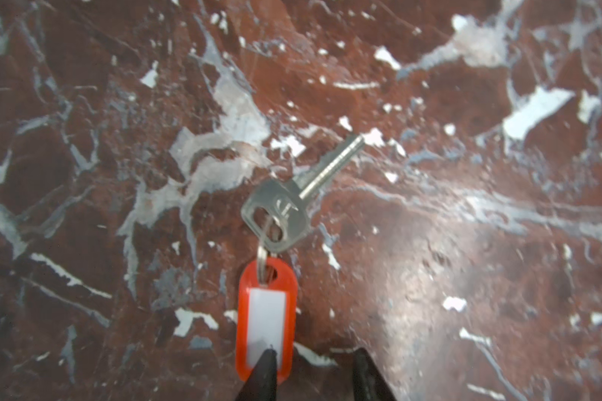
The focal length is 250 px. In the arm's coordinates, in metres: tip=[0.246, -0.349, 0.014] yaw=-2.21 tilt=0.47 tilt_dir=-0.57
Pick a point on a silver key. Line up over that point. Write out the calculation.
Silver key: pixel (283, 199)
Where the gripper would land: (314, 356)
Offset right in the picture ≈ -0.011 m
Offset up in the picture ≈ 0.058 m
Picture right, in the arm's axes = (cos(yaw), sin(yaw)) = (cos(-2.21), sin(-2.21)) = (-0.597, -0.803)
Picture up, in the arm's axes = (-sin(yaw), cos(yaw)) = (0.803, -0.597)
Move = offset right × picture right + offset up × picture up = -0.011 × (-0.597, -0.803) + 0.058 × (0.803, -0.597) = (0.053, -0.026) m
Target = tip + move = (0.246, -0.349) + (0.053, -0.026) = (0.299, -0.375) m
Distance to move = √(0.053² + (-0.026)²) = 0.059 m
Lined up already (within 0.02 m)? 0.059 ≥ 0.02, so no
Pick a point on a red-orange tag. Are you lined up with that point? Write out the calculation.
Red-orange tag: pixel (268, 304)
Where the gripper would land: (314, 356)
Offset right in the picture ≈ -0.017 m
Offset up in the picture ≈ 0.020 m
Picture right, in the arm's axes = (cos(yaw), sin(yaw)) = (cos(-2.21), sin(-2.21)) = (-0.597, -0.803)
Picture up, in the arm's axes = (-sin(yaw), cos(yaw)) = (0.803, -0.597)
Move = offset right × picture right + offset up × picture up = -0.017 × (-0.597, -0.803) + 0.020 × (0.803, -0.597) = (0.026, 0.002) m
Target = tip + move = (0.246, -0.349) + (0.026, 0.002) = (0.272, -0.347) m
Distance to move = √(0.026² + 0.002²) = 0.026 m
Lined up (within 0.02 m)? 0.026 ≥ 0.02, so no
